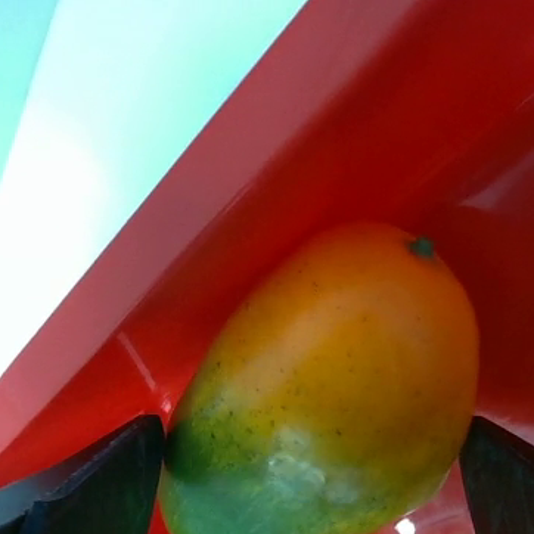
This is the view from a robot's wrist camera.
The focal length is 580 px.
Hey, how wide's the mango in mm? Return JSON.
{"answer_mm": 58}
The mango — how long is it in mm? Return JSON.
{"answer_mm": 91}
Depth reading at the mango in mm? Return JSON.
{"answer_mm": 116}
